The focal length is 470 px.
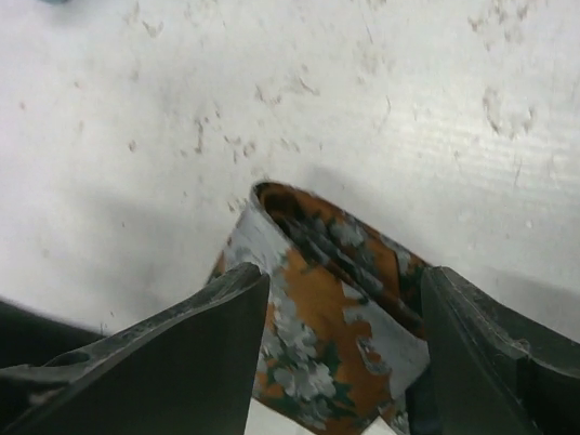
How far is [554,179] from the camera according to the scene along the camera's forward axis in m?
0.181

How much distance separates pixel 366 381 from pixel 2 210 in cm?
36.5

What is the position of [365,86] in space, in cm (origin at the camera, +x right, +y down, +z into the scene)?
(3.8, -6.5, 23.0)

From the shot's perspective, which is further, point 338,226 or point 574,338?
point 338,226

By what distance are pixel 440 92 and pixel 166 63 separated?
0.183 metres

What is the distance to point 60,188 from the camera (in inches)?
14.81

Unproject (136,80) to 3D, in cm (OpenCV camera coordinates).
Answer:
(-10.0, -9.1, 32.5)

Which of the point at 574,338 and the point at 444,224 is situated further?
the point at 444,224

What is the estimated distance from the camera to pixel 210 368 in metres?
0.096

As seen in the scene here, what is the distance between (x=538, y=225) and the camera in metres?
0.185

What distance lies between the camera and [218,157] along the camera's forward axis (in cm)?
28.5

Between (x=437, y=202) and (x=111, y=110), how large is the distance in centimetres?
23.9

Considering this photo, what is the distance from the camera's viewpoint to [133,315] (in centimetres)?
33.2

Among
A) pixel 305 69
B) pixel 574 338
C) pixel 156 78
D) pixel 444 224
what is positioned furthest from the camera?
pixel 156 78

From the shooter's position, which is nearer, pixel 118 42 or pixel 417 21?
pixel 417 21

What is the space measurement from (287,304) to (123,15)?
0.246 metres

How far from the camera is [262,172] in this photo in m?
0.267

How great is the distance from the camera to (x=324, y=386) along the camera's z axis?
0.194m

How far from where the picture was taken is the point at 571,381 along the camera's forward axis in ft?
0.156

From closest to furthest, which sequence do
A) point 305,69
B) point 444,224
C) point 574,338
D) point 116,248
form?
point 574,338, point 444,224, point 305,69, point 116,248

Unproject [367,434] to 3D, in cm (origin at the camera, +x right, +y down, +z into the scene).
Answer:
(3.9, 10.9, 23.3)

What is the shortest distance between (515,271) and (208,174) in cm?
18.2

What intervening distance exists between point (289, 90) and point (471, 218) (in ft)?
0.391
